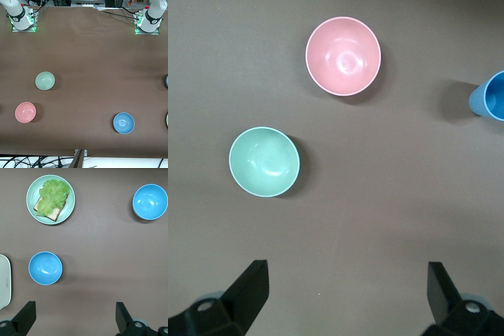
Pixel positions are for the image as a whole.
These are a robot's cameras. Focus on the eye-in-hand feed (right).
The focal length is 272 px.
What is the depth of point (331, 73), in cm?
52.2
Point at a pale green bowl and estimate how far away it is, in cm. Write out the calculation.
Pixel: (263, 161)
Edges: (229, 161), (299, 161)
Apparent size = 299 − 229 = 70 px
Actual size ≈ 13.3 cm
Distance = focal length × actual size / apparent size = 272 × 13.3 / 70 = 51.7 cm
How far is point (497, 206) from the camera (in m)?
0.572
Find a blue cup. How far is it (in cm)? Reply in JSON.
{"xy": [503, 95], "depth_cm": 51.4}
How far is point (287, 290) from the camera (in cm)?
60.4
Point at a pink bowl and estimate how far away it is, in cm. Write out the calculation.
Pixel: (344, 57)
Edges: (315, 28), (370, 83)
Apparent size = √((370 − 315)² + (83 − 28)²) = 78 px
Actual size ≈ 13.5 cm
Distance = focal length × actual size / apparent size = 272 × 13.5 / 78 = 47.1 cm
